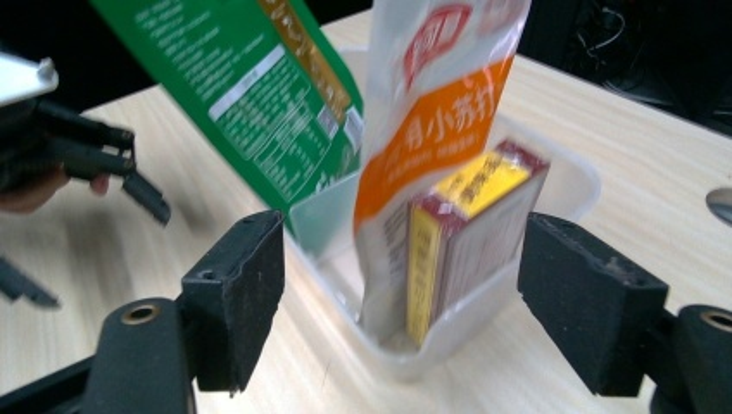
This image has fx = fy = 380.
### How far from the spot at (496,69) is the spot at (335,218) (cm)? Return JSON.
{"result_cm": 14.0}

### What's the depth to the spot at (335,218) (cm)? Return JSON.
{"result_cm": 26.2}

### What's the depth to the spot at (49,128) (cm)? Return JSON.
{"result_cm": 24.4}

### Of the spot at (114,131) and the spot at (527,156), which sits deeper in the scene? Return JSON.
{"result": "spot at (114,131)"}

